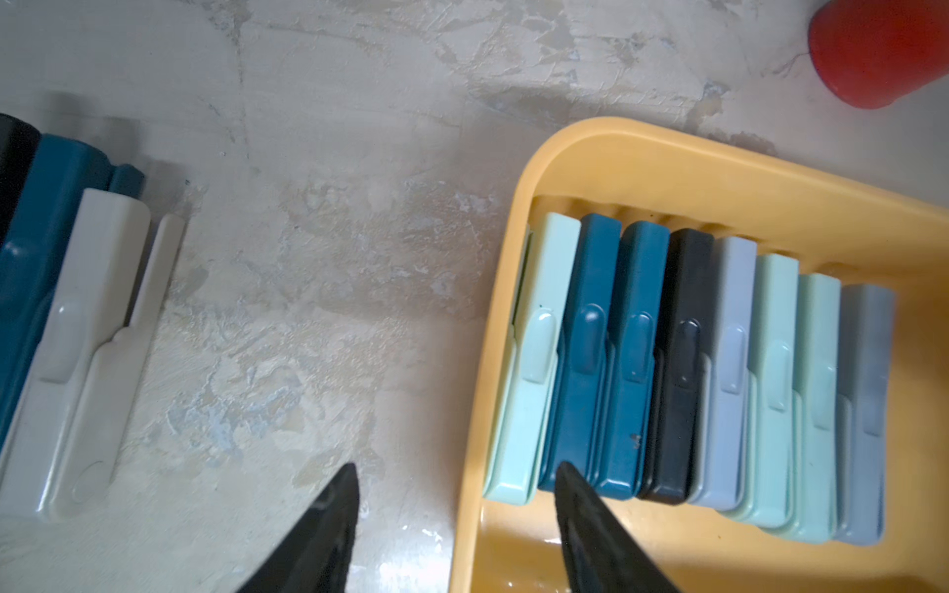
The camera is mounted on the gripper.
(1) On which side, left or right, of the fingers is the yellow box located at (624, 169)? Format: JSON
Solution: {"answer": "right"}
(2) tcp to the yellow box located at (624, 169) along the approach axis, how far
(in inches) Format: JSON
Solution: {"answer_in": 4.3}
